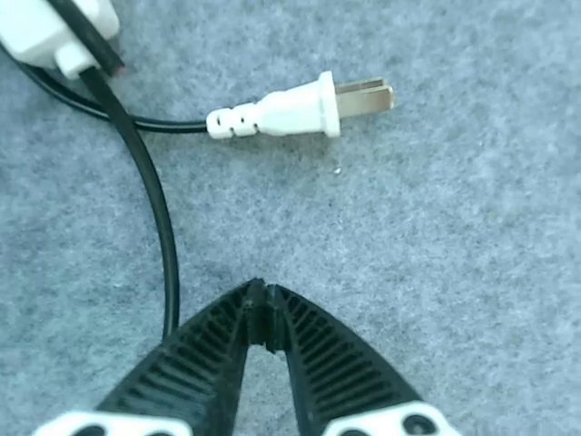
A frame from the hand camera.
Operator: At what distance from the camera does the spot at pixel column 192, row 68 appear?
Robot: approximately 133 mm
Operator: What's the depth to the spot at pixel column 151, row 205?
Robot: approximately 130 mm
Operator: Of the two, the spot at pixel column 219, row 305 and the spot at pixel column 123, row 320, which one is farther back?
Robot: the spot at pixel column 123, row 320
